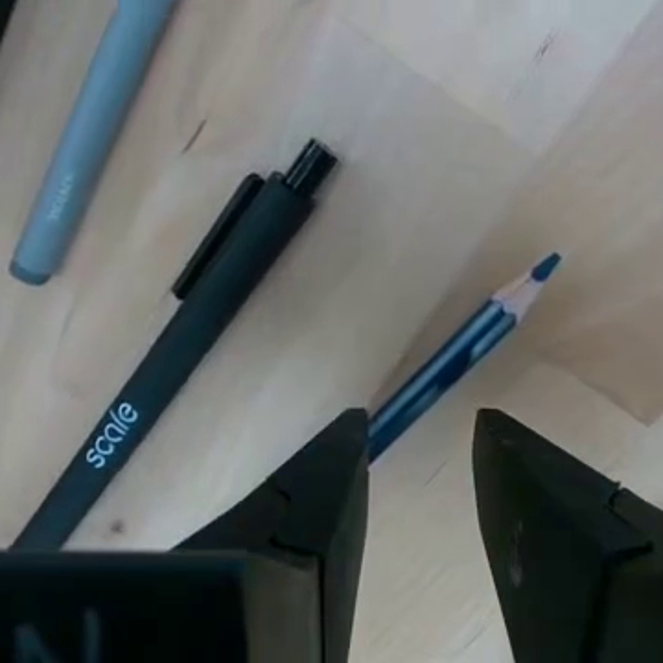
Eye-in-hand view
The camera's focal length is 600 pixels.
Which way does the black pen at <267, 209> slide in the picture if it's pulled toward the grey pen at <109, 107>, left or right?
Answer:
left
If the grey pen at <109, 107> and the black pen at <267, 209> were both pushed rightward across the camera's view, which of the grey pen at <109, 107> or the black pen at <267, 209> would be in the lead?
Answer:
the black pen
If the robot collected items in top-down order as shown in the photo, which of the black pen at <267, 209> or the grey pen at <109, 107> would be collected earlier?
Answer:
the grey pen
